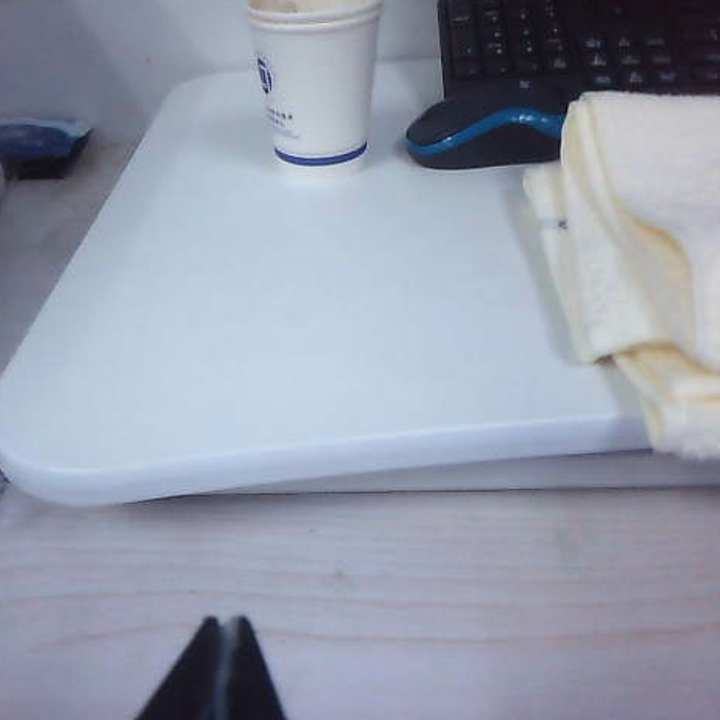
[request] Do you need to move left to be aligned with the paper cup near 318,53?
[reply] No
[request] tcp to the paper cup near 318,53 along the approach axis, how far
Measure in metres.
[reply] 0.317 metres forward.
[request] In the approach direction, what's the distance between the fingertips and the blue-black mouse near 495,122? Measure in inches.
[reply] 13.1 inches along the approach axis.
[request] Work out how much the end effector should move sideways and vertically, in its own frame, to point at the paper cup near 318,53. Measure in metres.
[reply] Shift 0.016 metres right and 0.040 metres up.
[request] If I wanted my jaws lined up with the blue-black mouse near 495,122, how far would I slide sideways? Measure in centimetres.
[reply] Should be 11.4 centimetres right.
